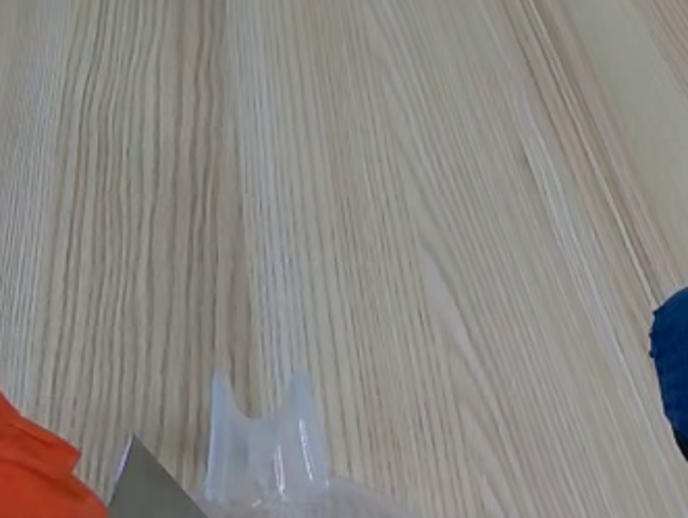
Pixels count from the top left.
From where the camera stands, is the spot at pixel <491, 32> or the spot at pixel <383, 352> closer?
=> spot at pixel <383, 352>
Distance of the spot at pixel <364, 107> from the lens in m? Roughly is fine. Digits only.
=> 0.41
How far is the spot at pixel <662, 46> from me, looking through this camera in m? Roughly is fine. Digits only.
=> 0.46
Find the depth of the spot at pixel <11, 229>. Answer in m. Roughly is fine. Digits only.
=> 0.35
